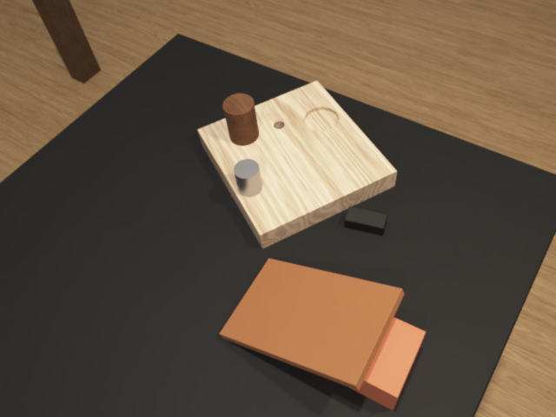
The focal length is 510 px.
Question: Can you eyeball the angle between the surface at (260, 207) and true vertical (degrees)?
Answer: 90

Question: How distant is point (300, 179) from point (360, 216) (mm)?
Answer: 95

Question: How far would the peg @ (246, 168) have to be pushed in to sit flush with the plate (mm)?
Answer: 38

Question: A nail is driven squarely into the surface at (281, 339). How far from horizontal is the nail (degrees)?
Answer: 68

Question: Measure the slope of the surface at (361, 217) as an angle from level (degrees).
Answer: 1

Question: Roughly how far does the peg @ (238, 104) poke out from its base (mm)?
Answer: 60

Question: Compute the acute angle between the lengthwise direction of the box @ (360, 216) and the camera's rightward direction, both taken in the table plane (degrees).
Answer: 18

